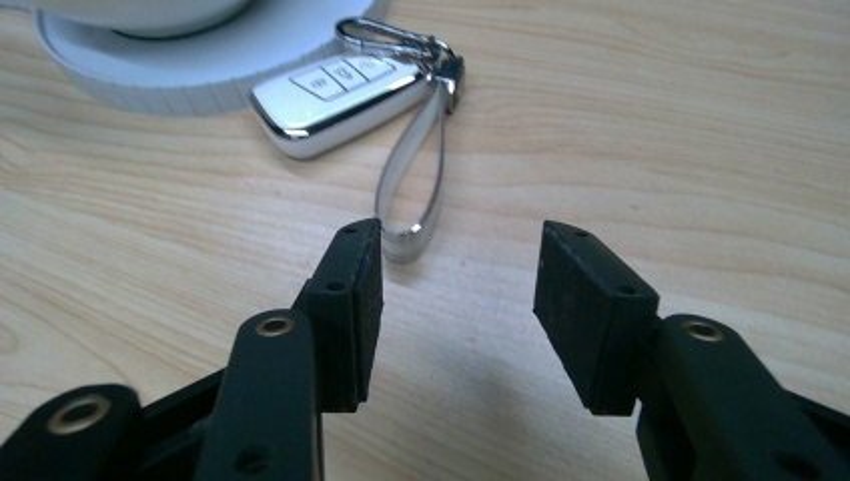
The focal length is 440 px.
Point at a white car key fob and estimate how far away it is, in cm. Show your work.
Location: (329, 101)
Edge pixels: (264, 127), (421, 70)
Size in the image = sqrt((421 - 264)**2 + (127 - 70)**2) = 167 px
Real size ~ 6.5 cm
Distance from the camera = focal length * real size / size in the image = 440 * 6.5 / 167 = 17.1 cm
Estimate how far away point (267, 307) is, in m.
0.14
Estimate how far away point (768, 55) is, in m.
0.20
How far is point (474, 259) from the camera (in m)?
0.15
